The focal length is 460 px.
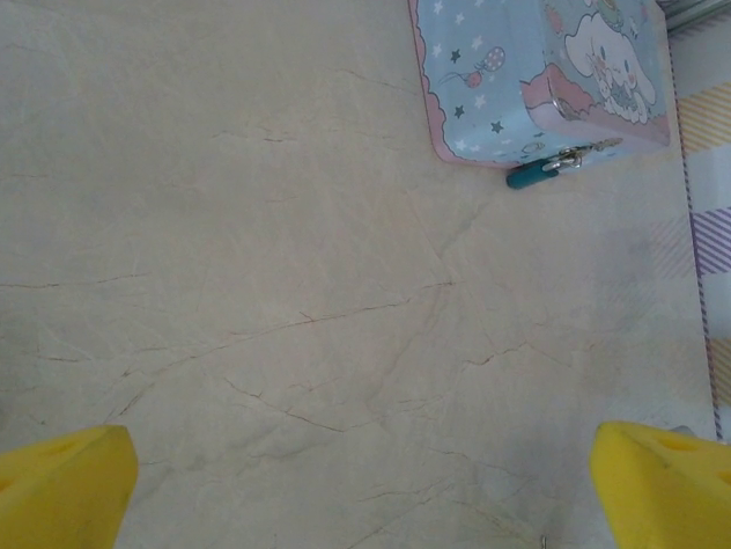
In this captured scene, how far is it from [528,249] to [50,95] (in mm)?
281

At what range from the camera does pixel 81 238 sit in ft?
0.475

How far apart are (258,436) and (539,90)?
0.642ft

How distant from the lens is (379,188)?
234 mm

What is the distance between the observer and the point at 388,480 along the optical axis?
0.213 metres

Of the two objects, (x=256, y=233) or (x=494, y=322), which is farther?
(x=494, y=322)

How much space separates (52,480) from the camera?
6.9 centimetres

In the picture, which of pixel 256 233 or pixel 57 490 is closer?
pixel 57 490

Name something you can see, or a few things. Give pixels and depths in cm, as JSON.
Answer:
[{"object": "tiny blue padlock", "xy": [539, 170], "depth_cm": 29.7}, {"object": "pale blue cartoon tin box", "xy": [514, 79], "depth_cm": 22.1}]

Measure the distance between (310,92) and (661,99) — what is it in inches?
10.04

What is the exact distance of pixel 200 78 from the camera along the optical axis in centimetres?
17.8

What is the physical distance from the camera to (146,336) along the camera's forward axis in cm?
15.4

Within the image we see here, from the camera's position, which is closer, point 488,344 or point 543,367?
point 488,344

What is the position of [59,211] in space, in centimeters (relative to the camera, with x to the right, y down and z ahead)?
(-9.8, -2.0, 14.2)

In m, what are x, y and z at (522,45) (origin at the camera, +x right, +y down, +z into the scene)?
(0.075, -0.109, 0.216)

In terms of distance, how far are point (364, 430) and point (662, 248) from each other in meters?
0.451

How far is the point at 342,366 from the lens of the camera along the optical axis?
20.5 cm

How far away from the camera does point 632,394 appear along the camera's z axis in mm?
400
